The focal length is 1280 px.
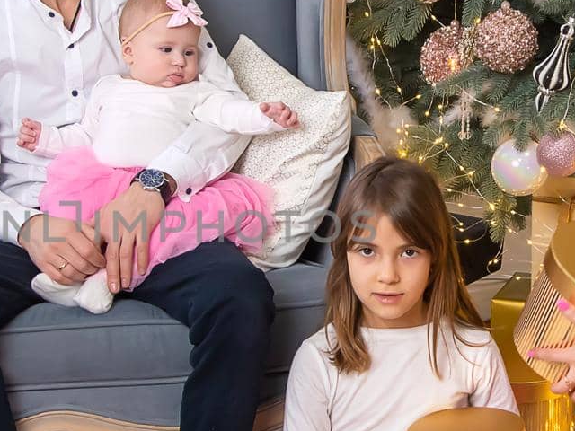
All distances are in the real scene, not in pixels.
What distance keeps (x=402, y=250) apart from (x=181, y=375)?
16.2 inches

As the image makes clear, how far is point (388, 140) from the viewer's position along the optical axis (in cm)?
303

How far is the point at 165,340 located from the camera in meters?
2.02

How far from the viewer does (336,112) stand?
7.67 feet

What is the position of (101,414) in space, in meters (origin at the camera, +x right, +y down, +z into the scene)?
(-0.30, 0.32, 2.04)

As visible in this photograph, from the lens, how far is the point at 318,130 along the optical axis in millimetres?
2321

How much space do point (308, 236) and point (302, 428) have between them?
1.42 feet

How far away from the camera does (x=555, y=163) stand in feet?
8.72

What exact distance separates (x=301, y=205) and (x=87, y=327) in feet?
1.54

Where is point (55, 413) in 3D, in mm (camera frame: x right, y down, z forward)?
(-374, 320, 2031)

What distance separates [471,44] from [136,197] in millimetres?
971

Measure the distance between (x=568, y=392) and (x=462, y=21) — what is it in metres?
1.19

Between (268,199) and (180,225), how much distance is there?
7.4 inches

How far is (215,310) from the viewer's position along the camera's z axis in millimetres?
1942

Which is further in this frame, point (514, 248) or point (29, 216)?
point (514, 248)

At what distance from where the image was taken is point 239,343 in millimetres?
1931

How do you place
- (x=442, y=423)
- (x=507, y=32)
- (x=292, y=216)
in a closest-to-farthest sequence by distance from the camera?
(x=442, y=423), (x=292, y=216), (x=507, y=32)

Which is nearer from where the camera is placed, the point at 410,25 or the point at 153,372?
the point at 153,372

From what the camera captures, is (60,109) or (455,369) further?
(60,109)

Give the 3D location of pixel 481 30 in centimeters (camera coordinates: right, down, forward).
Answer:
(40, -38, 268)

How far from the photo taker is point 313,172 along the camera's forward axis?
229 centimetres

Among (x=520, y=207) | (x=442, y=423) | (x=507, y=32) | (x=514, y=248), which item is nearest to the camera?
(x=442, y=423)

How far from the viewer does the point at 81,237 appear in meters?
2.05
